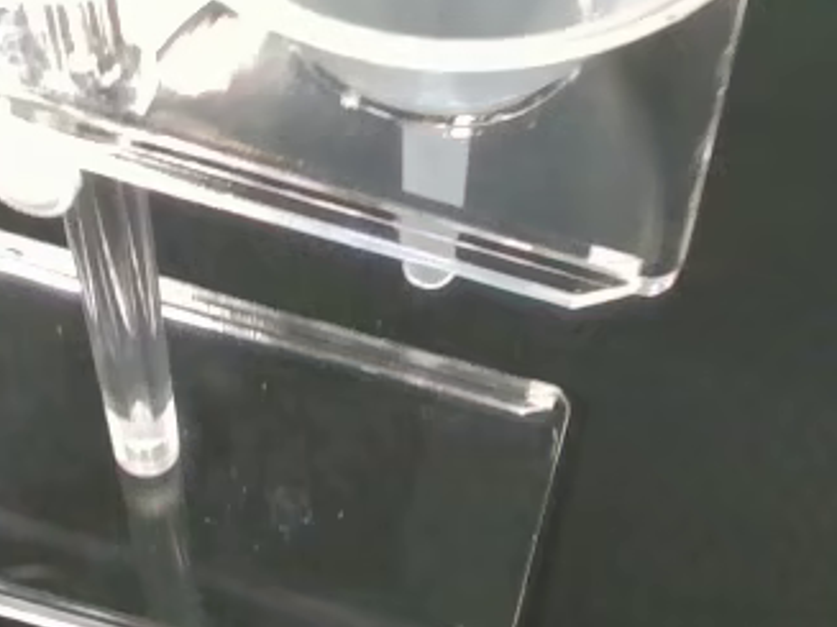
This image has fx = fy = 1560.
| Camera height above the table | 14.3 inches |
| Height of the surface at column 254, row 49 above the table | 7.3 inches |
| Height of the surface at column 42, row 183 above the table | 6.0 inches |
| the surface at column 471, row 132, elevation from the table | 7.3 inches |
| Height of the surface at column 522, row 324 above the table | 0.0 inches |
